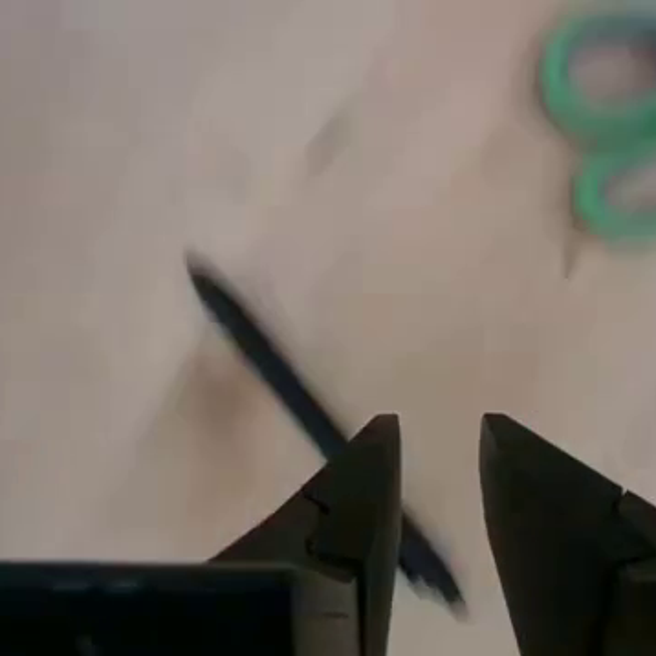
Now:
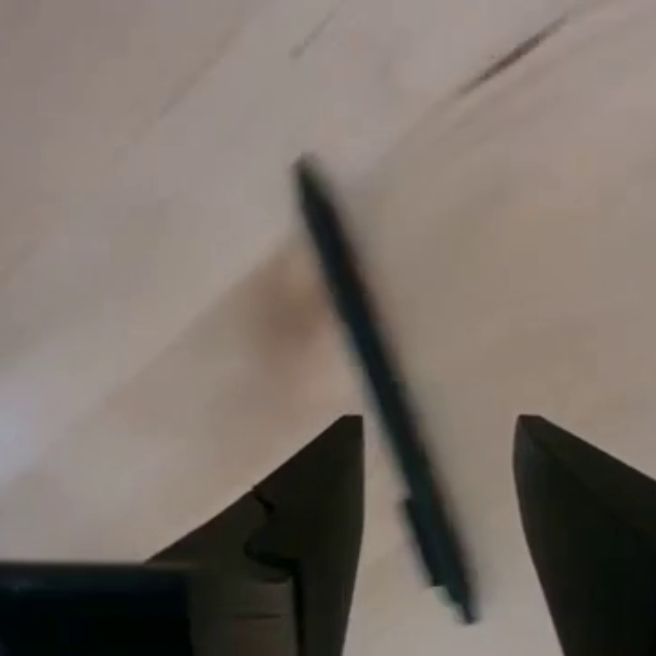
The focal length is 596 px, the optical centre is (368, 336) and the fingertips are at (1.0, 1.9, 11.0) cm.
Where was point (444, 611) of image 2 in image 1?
[440, 611]
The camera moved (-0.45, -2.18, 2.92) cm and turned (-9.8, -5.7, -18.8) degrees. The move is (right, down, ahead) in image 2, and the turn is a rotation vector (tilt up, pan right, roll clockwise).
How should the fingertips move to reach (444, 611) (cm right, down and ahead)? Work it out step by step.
Match in image 1: (440, 611)
Lens distortion: small
With the camera's turn undone = (440, 611) rotated by (9.8, 5.7, 18.8) degrees = (421, 516)
Shift in y = 516 - 611 = -95 px
Pixels from centre = 516 - 336 = 180 px
Depth = (focal length * move down - pixels from centre * move ahead) / shift = (596 * (-2.18) - 180 * 2.92) / (-95) = (-1299.28 - 525.6) / (-95) = -1824.88 / (-95) = 19.2 cm
Right of the camera = (x - centre x) * depth / focal length = (444 - 368) * 19.2 / 596 = 2.4 cm
Down from the camera = (y - centre y) * depth / focal length = (611 - 336) * 19.2 / 596 = 8.9 cm
From the fingertips = (right, down, depth) - fingertips = (2.4, 8.9, 19.2) - (1.0, 1.9, 11.0) = (1.4, 7.0, 8.2) cm
Would the fingertips close on that exact spot? no
